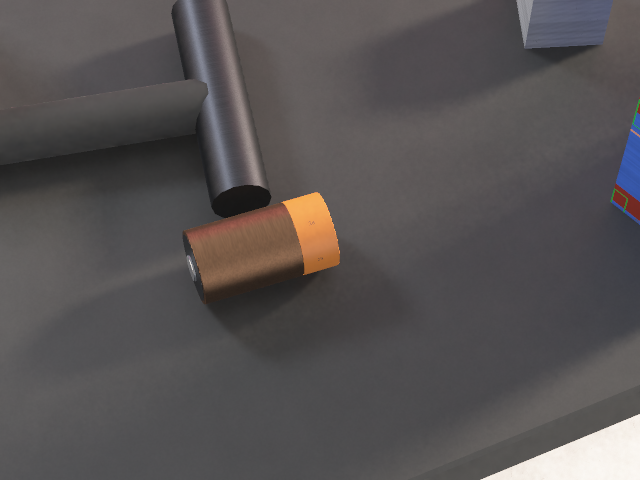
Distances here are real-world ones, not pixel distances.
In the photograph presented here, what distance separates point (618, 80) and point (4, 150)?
286mm

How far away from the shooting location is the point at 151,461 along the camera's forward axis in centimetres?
74.3

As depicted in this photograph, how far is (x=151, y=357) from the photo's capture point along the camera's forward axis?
768 millimetres

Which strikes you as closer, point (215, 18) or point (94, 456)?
point (94, 456)

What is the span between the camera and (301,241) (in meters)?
0.764

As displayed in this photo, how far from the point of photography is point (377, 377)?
2.508 ft

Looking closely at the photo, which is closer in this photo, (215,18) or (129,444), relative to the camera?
(129,444)

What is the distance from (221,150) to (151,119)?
38mm

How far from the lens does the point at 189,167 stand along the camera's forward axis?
819 mm

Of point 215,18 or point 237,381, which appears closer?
point 237,381

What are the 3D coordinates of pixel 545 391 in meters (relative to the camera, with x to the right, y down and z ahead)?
(0.095, 0.064, 0.762)

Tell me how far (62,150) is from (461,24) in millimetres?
202

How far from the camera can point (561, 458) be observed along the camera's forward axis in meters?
1.468

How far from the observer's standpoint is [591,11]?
32.89 inches

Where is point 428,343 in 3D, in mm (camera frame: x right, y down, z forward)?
(47, 44, 773)

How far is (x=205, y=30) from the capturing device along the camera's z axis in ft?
2.710

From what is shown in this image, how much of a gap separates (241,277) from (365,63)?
0.143m
